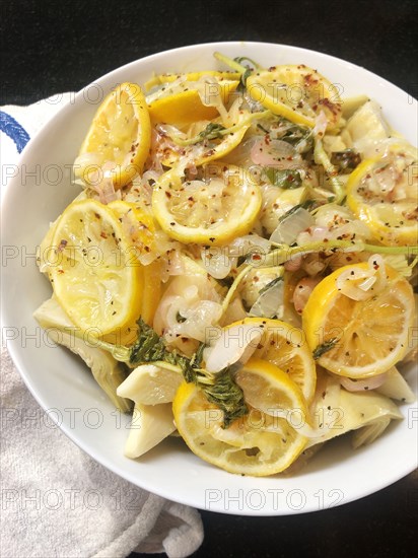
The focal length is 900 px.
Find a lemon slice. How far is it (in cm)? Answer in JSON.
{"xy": [94, 268], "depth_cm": 41.2}
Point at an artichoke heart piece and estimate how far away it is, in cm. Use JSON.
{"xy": [83, 350], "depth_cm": 41.4}
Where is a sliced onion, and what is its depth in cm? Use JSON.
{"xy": [232, 346], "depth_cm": 38.4}
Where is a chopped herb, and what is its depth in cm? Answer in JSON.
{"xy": [188, 368], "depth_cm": 39.1}
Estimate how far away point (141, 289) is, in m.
0.40
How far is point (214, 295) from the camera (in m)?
0.41
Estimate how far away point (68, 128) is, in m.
0.45
